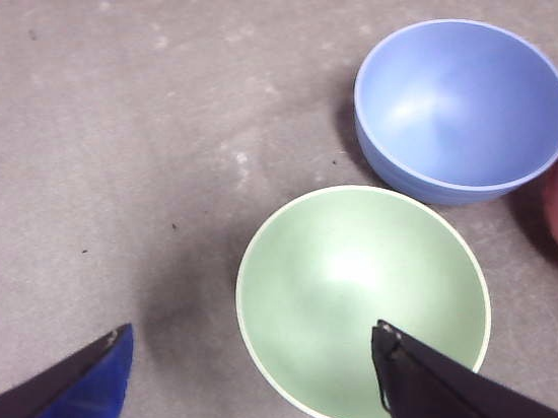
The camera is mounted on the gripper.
how much do we translate the arm in the plane normal to the approach direction to target the blue bowl @ [461, 103]
Give it in cm. Roughly is fine. Use signs: + is right and up.
=> [18, 5]
Left or right: where is the green bowl @ [345, 258] relative to the jaws?
=> right
Looking down the gripper's axis, how far ahead of the tips is the blue bowl @ [461, 103]? Give it in cm. Roughly is fine.
=> 29
After going 31 cm forward, am I still short of the green bowl @ [345, 258]? (yes/no)
=> No.
